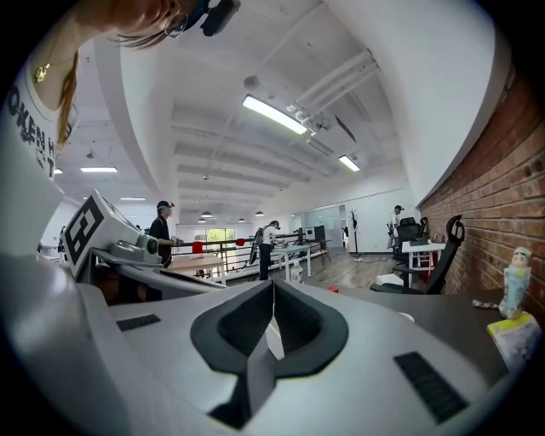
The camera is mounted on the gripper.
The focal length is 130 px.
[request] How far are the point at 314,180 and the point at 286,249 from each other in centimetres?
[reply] 424
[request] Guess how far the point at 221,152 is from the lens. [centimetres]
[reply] 353
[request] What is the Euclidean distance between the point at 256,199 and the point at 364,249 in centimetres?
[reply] 518
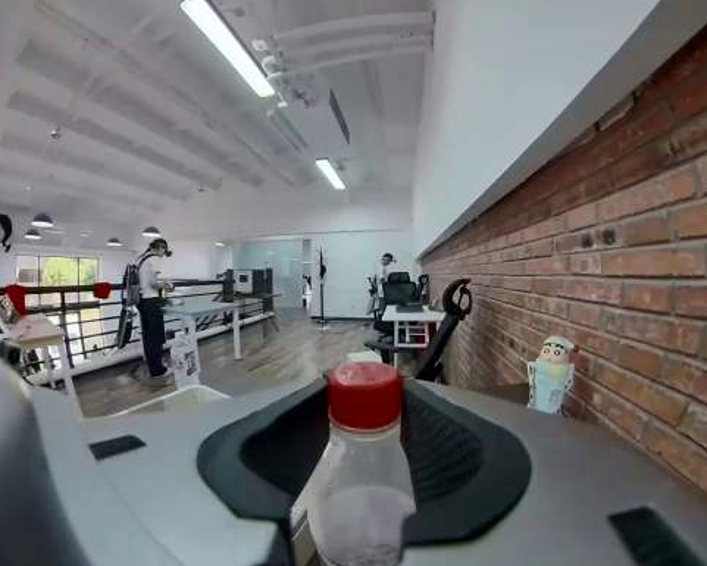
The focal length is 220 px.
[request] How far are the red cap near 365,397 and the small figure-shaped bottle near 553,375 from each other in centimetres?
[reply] 53
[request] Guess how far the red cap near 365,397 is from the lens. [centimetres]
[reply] 9
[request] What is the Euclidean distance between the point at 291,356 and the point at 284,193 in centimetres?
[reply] 411
